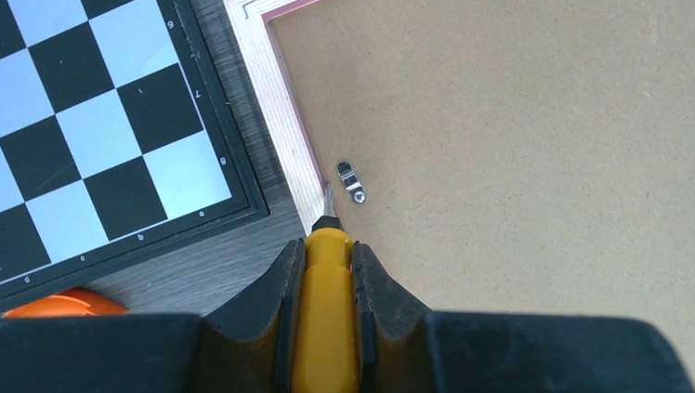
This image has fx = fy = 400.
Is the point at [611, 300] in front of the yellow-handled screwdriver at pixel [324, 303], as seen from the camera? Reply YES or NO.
NO.
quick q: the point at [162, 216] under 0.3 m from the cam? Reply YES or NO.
YES.
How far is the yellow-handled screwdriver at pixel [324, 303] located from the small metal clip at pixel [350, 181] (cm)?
12.1 cm or so.
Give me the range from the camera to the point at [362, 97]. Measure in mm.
Roughly 203 mm.
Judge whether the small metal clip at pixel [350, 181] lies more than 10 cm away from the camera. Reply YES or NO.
YES.
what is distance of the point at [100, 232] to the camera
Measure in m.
0.204 m from the camera.
